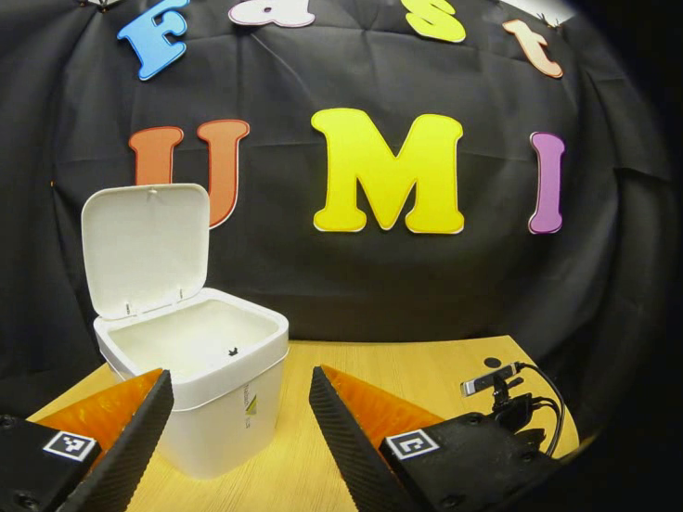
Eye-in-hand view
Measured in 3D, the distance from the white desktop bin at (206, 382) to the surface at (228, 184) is 20 in.
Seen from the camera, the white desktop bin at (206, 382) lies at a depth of 9 in.
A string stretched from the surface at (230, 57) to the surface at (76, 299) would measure 35 in.
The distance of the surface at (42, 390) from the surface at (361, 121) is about 49 in.
